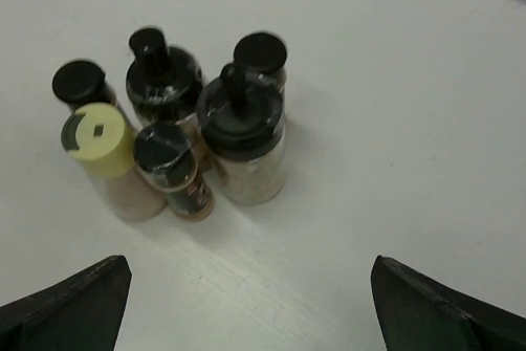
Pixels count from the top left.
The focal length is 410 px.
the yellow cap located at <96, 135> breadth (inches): 2.2
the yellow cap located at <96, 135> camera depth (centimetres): 28.9
